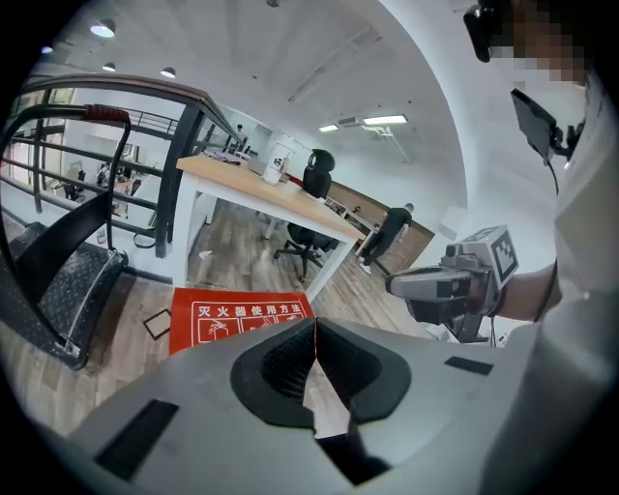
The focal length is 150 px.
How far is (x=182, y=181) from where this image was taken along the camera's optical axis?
1.002 ft

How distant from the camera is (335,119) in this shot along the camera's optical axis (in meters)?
4.093

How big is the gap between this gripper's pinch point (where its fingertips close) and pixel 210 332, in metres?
0.259

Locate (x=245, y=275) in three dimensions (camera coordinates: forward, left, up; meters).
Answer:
(1.107, 0.544, -0.231)

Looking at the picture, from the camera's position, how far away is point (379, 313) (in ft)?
5.385

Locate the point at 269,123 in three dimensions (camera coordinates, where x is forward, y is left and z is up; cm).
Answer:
(448.3, 164.9, 468.3)

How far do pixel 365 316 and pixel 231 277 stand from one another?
1368 mm

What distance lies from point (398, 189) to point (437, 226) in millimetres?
1433

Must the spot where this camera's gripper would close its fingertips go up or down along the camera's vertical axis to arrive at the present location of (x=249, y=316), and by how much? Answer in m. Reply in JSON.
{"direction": "down", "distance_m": 0.106}

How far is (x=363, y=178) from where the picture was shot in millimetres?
4330

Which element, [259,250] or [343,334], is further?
[259,250]

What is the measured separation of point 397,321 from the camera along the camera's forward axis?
1.678m

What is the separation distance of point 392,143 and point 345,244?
3785 mm

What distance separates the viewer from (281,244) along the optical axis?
1886 mm

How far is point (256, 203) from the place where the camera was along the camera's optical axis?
44.3 centimetres

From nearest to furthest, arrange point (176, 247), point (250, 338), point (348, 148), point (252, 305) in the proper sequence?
1. point (250, 338)
2. point (252, 305)
3. point (176, 247)
4. point (348, 148)

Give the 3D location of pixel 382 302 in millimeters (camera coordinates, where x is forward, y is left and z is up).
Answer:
(1955, -1018, -819)

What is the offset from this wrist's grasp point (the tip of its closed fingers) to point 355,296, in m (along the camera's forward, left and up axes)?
(1.627, -0.522, -0.571)

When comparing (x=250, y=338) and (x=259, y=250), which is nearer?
(x=250, y=338)

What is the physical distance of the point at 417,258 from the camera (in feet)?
9.298

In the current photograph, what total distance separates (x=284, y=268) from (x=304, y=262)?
215 mm

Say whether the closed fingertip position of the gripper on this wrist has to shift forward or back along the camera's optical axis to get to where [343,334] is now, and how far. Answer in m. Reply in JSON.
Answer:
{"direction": "back", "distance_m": 0.033}

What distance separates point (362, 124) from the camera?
2892 mm

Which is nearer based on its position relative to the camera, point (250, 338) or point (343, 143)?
point (250, 338)

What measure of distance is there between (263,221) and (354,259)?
6.416 feet

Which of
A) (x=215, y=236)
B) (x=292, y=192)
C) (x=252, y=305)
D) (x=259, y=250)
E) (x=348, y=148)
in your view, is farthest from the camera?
(x=348, y=148)

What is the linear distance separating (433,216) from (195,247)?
157.44 inches
